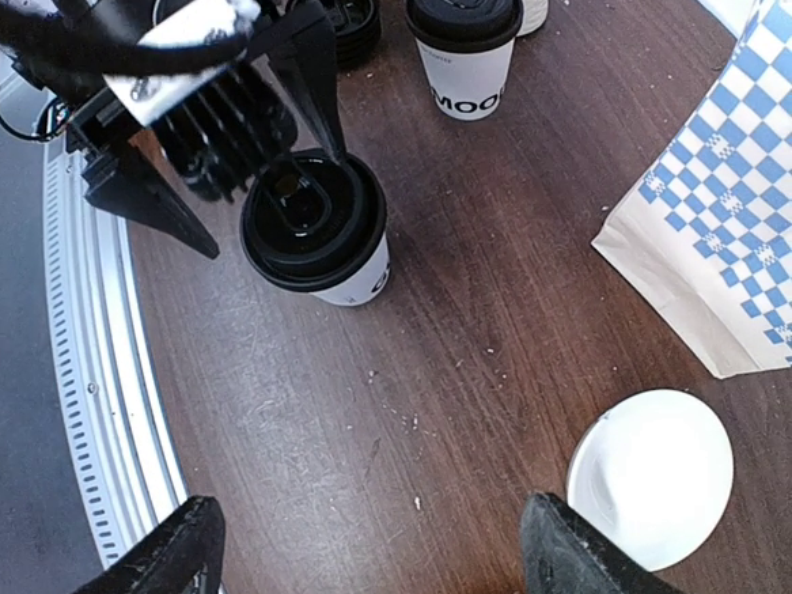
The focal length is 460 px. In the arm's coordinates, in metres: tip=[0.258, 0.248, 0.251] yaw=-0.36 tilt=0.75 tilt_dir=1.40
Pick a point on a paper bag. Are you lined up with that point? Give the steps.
Paper bag: pixel (697, 235)
Going straight down, the gripper lands at: (431, 456)
Offset right in the picture ≈ 0.166 m
Offset up in the picture ≈ 0.110 m
Picture right, in the arm's axes = (cos(yaw), sin(yaw)) = (cos(-0.36), sin(-0.36)) = (0.936, -0.352)
Picture up, in the arm's axes = (-sin(yaw), cos(yaw)) = (0.352, 0.936)
Move = offset right × picture right + offset up × picture up = 0.166 × (0.936, -0.352) + 0.110 × (0.352, 0.936) = (0.194, 0.045) m
Goal = tip + move = (0.258, 0.248) + (0.194, 0.045) = (0.452, 0.293) m
Distance to move = √(0.194² + 0.045²) = 0.199 m
Lined up (within 0.02 m)? 0.199 ≥ 0.02, so no
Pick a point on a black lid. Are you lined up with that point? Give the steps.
Black lid: pixel (463, 10)
Going straight down, the gripper lands at: (431, 456)
Offset right in the picture ≈ 0.050 m
Offset up in the picture ≈ 0.284 m
Picture right, in the arm's axes = (cos(yaw), sin(yaw)) = (cos(-0.36), sin(-0.36)) = (0.936, -0.352)
Picture up, in the arm's axes = (-sin(yaw), cos(yaw)) = (0.352, 0.936)
Move = offset right × picture right + offset up × picture up = 0.050 × (0.936, -0.352) + 0.284 × (0.352, 0.936) = (0.147, 0.248) m
Goal = tip + move = (0.258, 0.248) + (0.147, 0.248) = (0.405, 0.496) m
Distance to move = √(0.147² + 0.248²) = 0.288 m
Lined up (within 0.02 m)? 0.288 ≥ 0.02, so no
